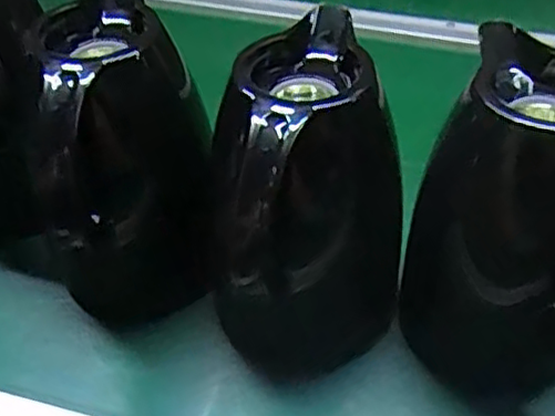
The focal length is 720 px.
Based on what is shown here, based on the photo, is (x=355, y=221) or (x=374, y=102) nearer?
(x=374, y=102)

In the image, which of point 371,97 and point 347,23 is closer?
point 371,97

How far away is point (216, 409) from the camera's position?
500 millimetres

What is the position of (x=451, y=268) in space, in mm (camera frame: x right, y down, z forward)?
(110, 38, 453)

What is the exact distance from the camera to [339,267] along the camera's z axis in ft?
1.570

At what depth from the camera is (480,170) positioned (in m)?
0.407

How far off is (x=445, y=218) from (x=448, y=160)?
4.0cm

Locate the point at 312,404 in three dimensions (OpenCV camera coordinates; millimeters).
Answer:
(24, 135, 497)

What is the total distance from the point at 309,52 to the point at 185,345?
0.221 meters

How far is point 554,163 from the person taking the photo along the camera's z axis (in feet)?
1.262

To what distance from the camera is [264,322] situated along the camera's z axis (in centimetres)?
49.4

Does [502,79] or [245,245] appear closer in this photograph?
[502,79]

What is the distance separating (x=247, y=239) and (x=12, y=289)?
0.209m

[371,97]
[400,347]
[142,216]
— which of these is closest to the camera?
[371,97]

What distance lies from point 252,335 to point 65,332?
0.445ft

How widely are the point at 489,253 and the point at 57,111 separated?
26.7 cm

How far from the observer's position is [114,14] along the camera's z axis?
0.460m

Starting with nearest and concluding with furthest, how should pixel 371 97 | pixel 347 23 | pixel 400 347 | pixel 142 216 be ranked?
pixel 371 97, pixel 347 23, pixel 400 347, pixel 142 216

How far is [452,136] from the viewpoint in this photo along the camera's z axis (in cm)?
40.8

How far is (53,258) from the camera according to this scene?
544mm

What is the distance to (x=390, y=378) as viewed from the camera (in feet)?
1.600

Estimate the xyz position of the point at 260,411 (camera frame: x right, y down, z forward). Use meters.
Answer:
(-0.011, 0.140, 0.500)

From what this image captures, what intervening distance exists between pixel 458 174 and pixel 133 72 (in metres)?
0.199
